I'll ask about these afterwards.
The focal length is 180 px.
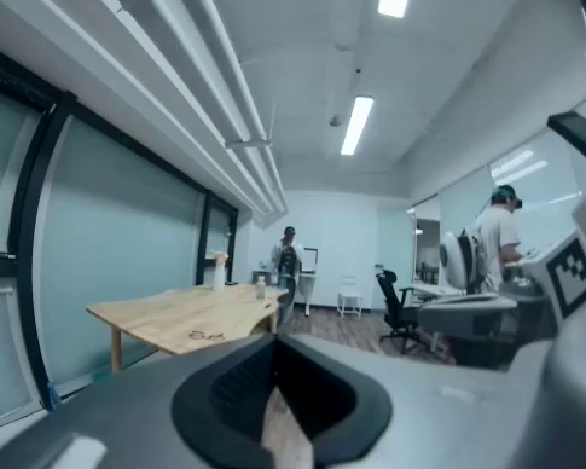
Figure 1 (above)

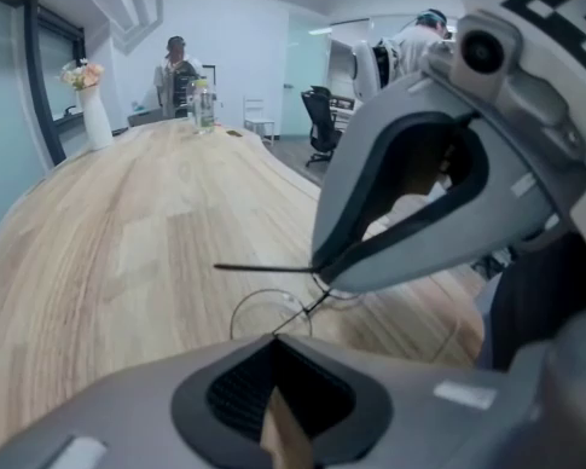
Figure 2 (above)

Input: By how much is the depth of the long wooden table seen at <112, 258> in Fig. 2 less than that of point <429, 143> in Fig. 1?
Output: 2.77 m
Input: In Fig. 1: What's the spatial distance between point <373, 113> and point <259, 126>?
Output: 2.36 m
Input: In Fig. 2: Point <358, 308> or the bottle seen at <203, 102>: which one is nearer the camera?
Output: Point <358, 308>
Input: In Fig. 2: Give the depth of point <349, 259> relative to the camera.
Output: 0.09 m
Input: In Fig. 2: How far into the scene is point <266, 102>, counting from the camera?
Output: 2.87 m
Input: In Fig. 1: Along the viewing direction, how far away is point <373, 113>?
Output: 2.65 m
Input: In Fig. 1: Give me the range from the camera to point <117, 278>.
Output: 0.96 m
